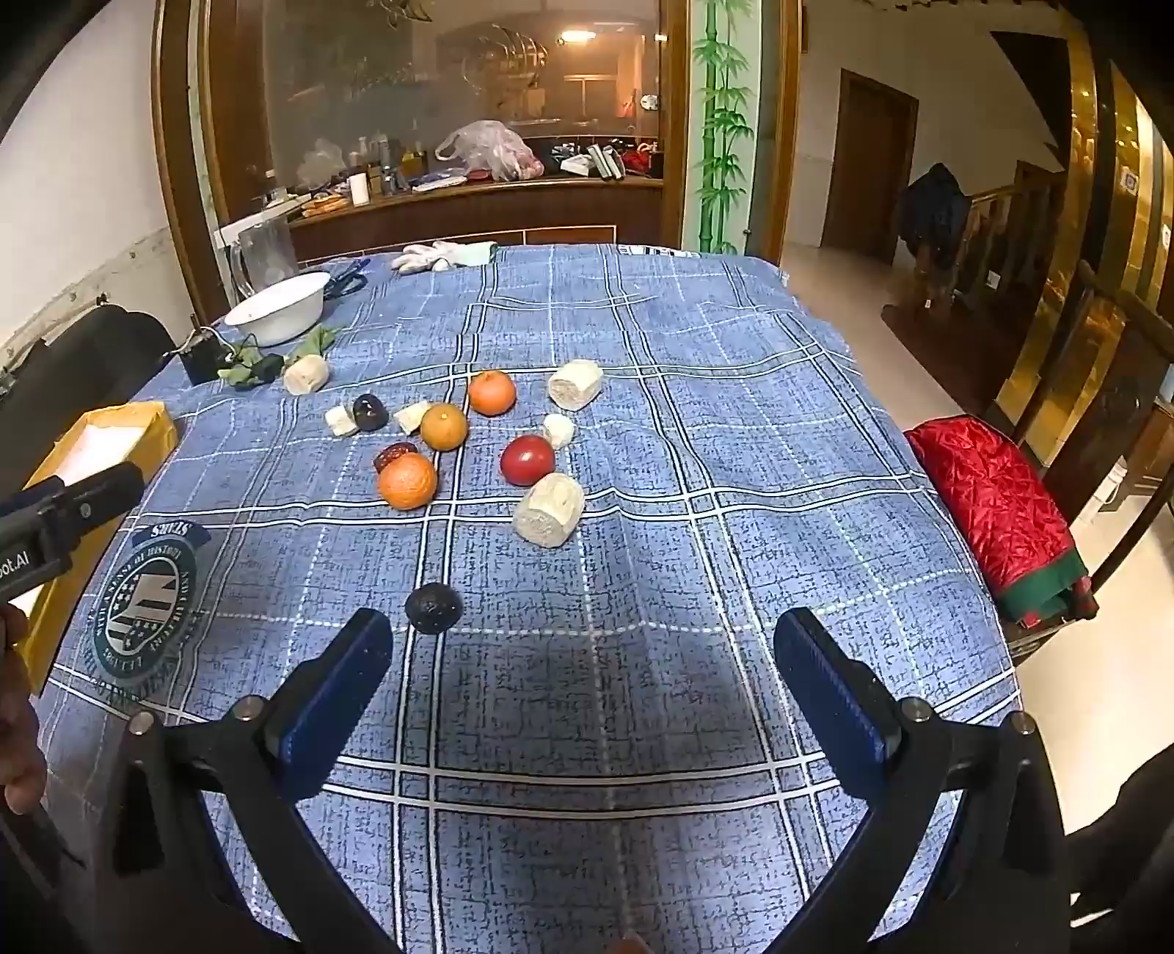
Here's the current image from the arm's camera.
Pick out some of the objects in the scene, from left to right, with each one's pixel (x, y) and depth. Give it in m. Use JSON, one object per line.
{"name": "green leaf", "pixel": [246, 356], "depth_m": 0.388}
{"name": "clear glass pitcher", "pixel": [263, 255], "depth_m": 0.468}
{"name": "white bowl", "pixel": [281, 312], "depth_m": 0.407}
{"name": "small white food chunk", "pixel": [308, 373], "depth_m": 0.343}
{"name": "green leaf", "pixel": [317, 341], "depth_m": 0.419}
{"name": "small white food chunk", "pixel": [339, 420], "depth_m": 0.297}
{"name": "black round fruit", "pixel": [369, 414], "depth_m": 0.305}
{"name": "small white food chunk", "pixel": [409, 417], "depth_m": 0.300}
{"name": "white glove", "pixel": [414, 258], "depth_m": 0.591}
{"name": "black round fruit", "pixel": [432, 608], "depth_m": 0.191}
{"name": "white glove", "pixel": [480, 254], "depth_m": 0.575}
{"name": "red tomato", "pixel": [529, 458], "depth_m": 0.258}
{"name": "small white food chunk", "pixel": [548, 513], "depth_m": 0.220}
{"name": "small white food chunk", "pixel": [558, 429], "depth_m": 0.292}
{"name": "small white food chunk", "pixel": [578, 381], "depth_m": 0.312}

